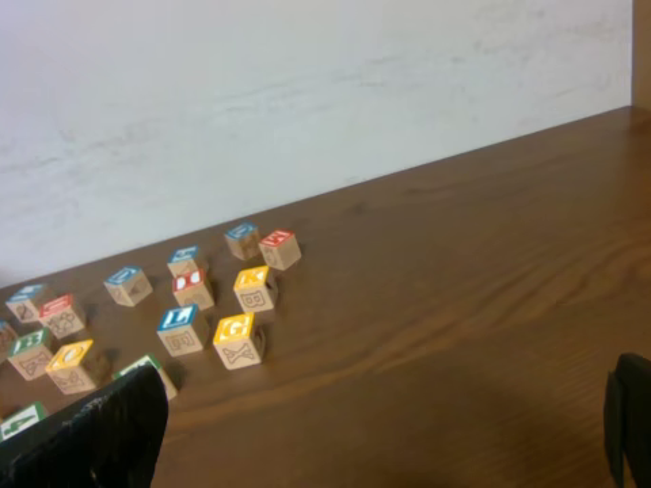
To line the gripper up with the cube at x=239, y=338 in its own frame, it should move 10.9 cm left and 13.9 cm down.
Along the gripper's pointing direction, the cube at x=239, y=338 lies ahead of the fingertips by 20.7 cm.
